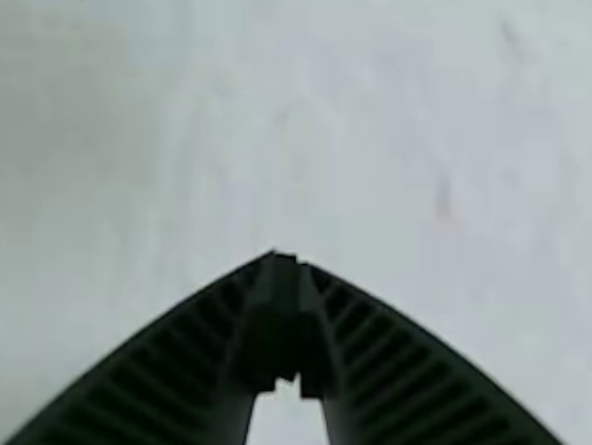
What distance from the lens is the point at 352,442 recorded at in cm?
9.7

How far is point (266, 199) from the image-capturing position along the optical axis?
203 millimetres

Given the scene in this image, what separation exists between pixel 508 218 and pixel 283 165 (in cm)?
5.4

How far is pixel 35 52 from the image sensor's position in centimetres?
21.0

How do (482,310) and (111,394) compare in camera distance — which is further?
(482,310)

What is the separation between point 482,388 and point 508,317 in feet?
0.327

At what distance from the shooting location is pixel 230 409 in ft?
0.351

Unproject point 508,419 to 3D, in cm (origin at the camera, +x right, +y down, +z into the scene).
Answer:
(2.3, 2.1, 9.5)

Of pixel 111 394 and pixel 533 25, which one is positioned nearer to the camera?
pixel 111 394

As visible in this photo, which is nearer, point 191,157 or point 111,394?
point 111,394

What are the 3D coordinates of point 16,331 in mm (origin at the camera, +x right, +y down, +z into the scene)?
(-67, 26, 213)

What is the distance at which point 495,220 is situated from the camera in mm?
196

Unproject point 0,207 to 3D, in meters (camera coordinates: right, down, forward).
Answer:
(-0.071, -0.004, 0.213)

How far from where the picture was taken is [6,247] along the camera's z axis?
0.213m

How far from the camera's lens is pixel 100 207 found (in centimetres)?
20.9

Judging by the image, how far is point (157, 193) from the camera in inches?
8.14

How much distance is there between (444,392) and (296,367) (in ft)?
0.095

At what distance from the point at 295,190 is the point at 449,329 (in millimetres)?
48

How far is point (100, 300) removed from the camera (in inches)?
8.27

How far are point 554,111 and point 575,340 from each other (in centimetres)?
5.2
